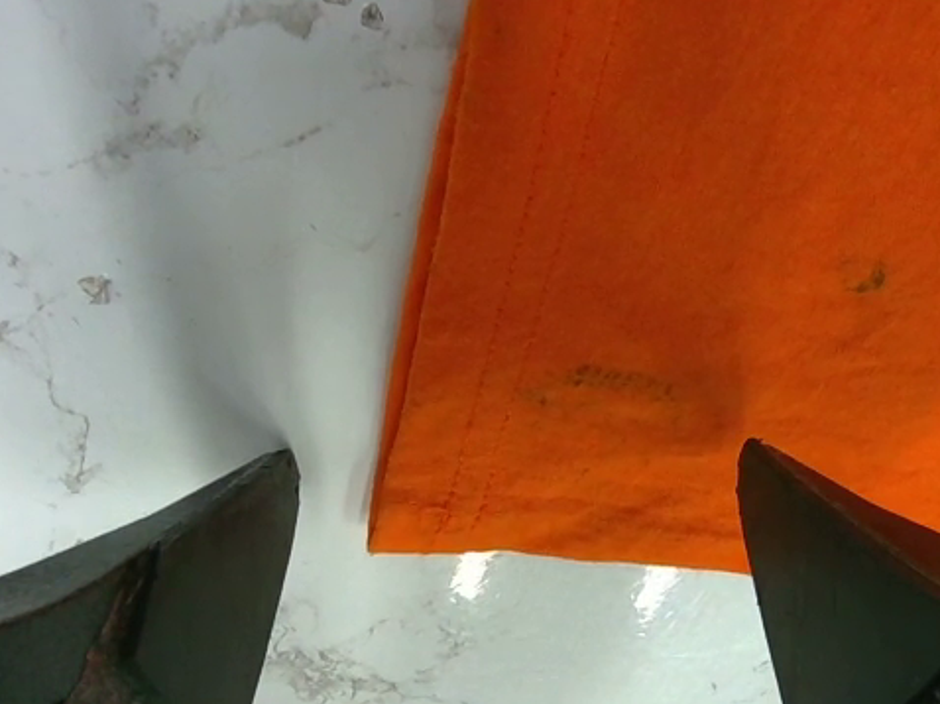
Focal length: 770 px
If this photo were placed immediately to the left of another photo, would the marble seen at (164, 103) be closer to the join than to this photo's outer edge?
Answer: no
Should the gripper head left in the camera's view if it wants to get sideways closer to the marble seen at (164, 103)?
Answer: yes
